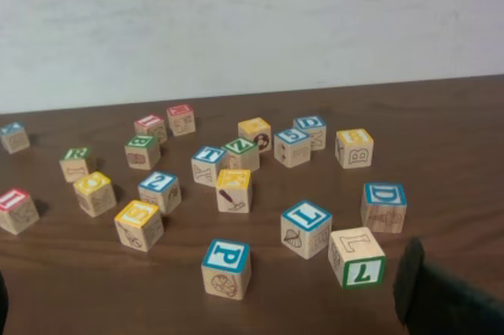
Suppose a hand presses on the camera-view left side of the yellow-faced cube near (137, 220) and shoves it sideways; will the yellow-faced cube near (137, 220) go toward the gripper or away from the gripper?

Toward the gripper.

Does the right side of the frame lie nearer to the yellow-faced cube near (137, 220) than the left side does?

No.

